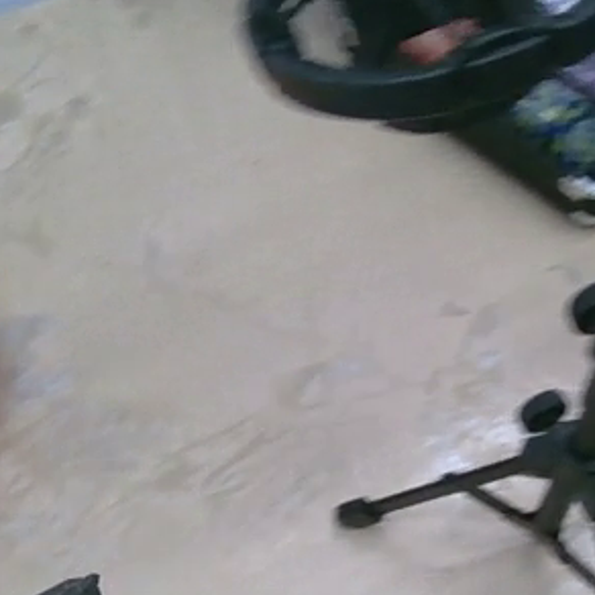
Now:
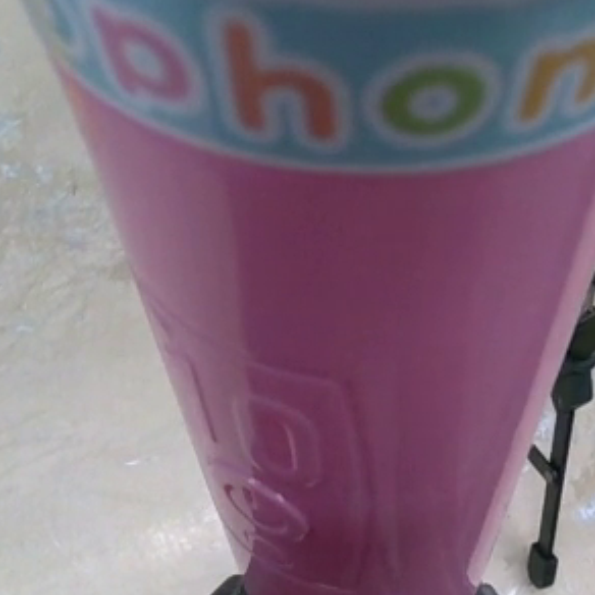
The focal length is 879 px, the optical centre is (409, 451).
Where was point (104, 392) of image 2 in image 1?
[157, 594]
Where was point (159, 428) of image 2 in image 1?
out of view
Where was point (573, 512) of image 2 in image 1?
out of view
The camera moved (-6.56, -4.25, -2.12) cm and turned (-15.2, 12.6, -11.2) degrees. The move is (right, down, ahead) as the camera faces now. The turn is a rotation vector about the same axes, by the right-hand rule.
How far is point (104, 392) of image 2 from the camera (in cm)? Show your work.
In image 1: (157, 594)
Lens distortion: small
Without the rotation = (157, 594) rotated by (15.2, -12.6, 11.2) degrees = (-72, 285)
Disparity in x = -72 - 104 = -176 px
Pixels from centre = -72 - 409 = -481 px
Depth = (focal length * move right - pixels from centre * move ahead) / disparity = (879 * (-6.56) - (-481) * (-2.12)) / (-176) = (-5766.24 - 1019.72) / (-176) = -6785.96 / (-176) = 38.6 cm
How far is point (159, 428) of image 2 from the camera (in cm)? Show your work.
In image 1: out of view, so can't triangulate
Depth ~ 38.9 cm
